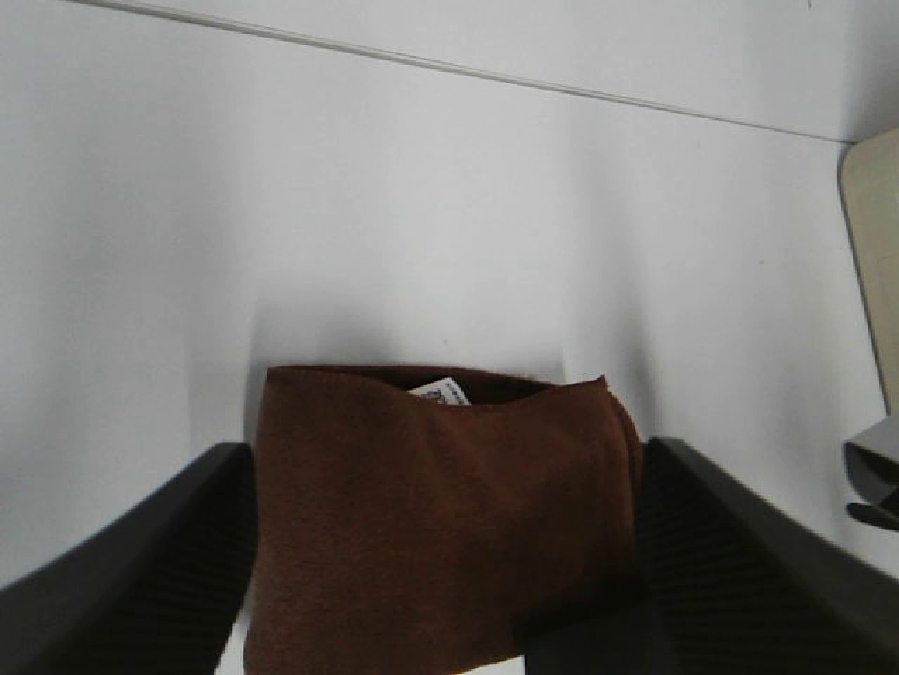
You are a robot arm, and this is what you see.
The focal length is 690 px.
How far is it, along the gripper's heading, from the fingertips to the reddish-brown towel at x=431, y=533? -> 8.7 cm
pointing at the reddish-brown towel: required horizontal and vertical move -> left by 0.4 cm / down by 8.0 cm
